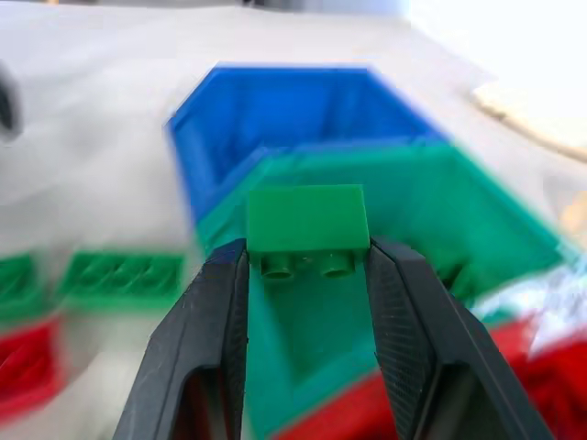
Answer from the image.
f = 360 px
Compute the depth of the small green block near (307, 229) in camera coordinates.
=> Close to 0.095 m.
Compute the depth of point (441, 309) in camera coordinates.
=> Close to 0.063 m.
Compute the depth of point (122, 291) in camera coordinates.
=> Close to 0.188 m.
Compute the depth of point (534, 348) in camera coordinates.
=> Close to 0.143 m.
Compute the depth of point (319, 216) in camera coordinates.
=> Close to 0.096 m.
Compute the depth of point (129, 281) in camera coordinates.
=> Close to 0.192 m.
